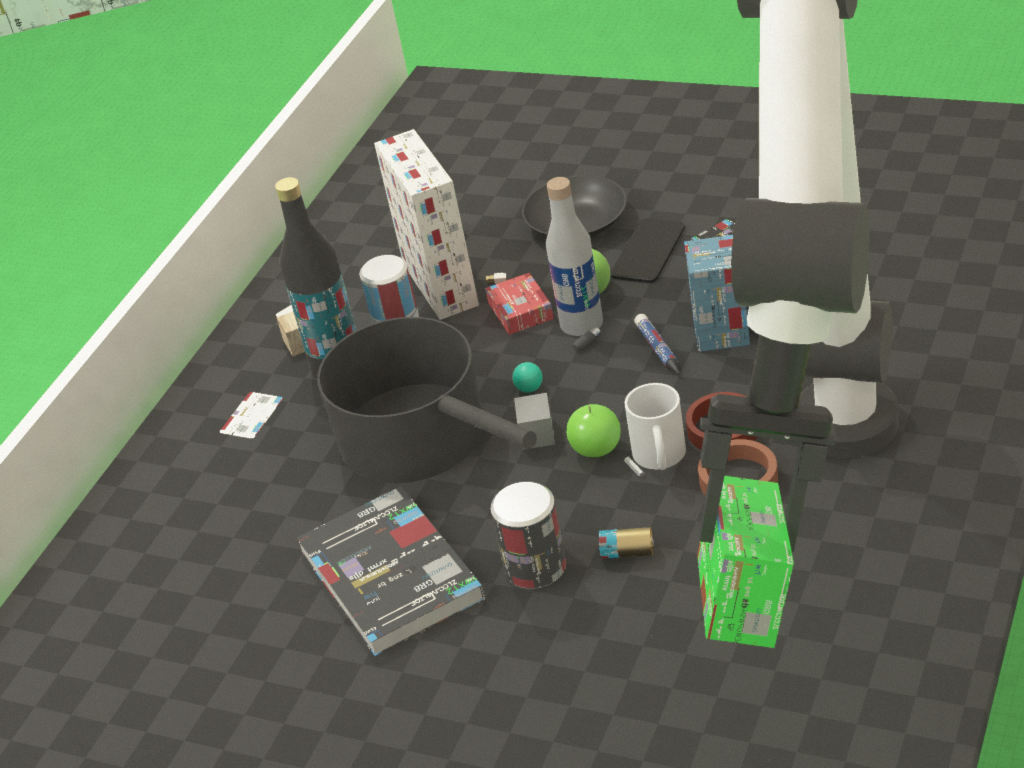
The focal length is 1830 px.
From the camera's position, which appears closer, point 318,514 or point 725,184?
point 318,514

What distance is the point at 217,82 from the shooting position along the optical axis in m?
4.65

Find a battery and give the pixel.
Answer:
(626, 542)

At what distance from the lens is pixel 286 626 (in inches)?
85.49

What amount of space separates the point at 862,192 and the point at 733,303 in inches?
15.39

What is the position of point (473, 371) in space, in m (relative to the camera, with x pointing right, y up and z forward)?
(-0.049, 0.016, 2.337)

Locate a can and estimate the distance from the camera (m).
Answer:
(528, 535), 2.095 m

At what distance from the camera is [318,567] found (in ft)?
7.23

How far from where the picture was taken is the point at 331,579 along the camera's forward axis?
2.19 meters

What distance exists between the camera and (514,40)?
15.001 feet

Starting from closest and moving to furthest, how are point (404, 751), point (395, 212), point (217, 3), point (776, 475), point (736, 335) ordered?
point (404, 751), point (776, 475), point (736, 335), point (395, 212), point (217, 3)

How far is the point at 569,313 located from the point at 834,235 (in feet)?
3.08

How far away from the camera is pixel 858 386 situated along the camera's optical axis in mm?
2201

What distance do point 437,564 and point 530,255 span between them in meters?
0.65

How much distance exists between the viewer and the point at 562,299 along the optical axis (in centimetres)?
247.9

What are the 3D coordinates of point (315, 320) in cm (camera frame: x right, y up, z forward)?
(-26.3, 8.5, 245.1)

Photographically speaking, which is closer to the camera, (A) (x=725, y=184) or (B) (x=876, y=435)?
(B) (x=876, y=435)

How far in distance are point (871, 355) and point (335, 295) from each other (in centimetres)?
72.6

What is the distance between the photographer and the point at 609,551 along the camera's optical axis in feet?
7.07
